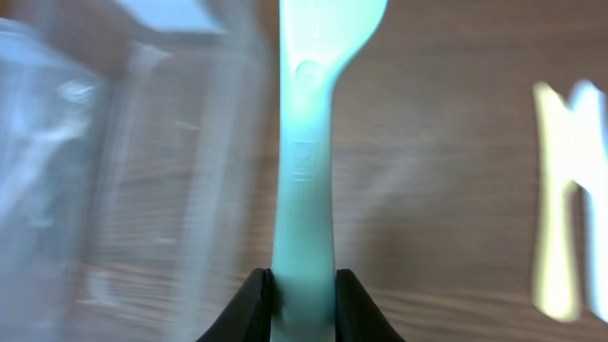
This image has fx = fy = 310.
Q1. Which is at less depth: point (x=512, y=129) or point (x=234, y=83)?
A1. Point (x=512, y=129).

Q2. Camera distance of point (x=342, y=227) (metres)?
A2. 0.27 m.

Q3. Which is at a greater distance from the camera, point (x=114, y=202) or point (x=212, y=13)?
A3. Point (x=114, y=202).

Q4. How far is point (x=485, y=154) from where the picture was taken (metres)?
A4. 0.25 m.

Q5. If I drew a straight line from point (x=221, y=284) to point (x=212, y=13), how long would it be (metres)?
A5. 0.25 m.

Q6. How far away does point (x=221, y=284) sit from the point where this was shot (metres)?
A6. 0.29 m.

